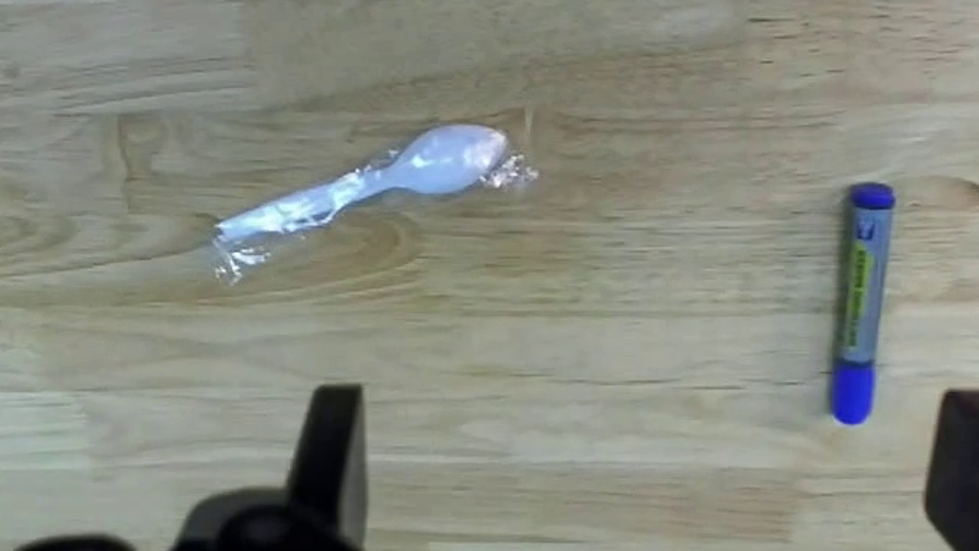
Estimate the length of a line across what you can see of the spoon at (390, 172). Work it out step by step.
True size: about 12.8 cm
Edge pixels: (253, 207), (507, 144)
Size in pixels = sqrt((507 - 253)^2 + (207 - 144)^2) = 262 px
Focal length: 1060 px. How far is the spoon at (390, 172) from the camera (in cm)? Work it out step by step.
Distance from the camera = focal length * true size / size in pixels = 1060 * 12.8 / 262 = 51.8 cm
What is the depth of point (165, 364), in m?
0.565
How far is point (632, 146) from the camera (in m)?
0.502
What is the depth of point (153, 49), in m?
0.490
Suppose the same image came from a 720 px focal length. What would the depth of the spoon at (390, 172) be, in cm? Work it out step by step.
Distance from the camera = focal length * true size / size in pixels = 720 * 12.8 / 262 = 35.2 cm
